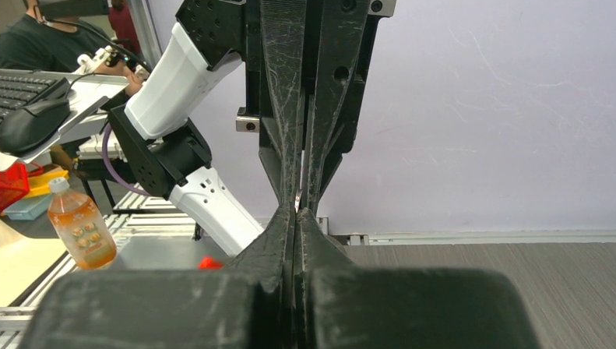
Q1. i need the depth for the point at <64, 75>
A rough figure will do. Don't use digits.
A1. Five hundred twenty-five millimetres.

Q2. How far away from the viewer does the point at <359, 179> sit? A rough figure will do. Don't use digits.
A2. Seven hundred thirty-six millimetres.

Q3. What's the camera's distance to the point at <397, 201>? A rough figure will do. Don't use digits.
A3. Seven hundred fifty-six millimetres.

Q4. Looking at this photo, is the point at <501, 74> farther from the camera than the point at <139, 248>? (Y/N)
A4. N.

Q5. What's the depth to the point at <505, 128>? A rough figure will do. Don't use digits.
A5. Six hundred fifty-one millimetres.

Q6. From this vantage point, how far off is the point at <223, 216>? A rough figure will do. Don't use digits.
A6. Four hundred forty-nine millimetres.

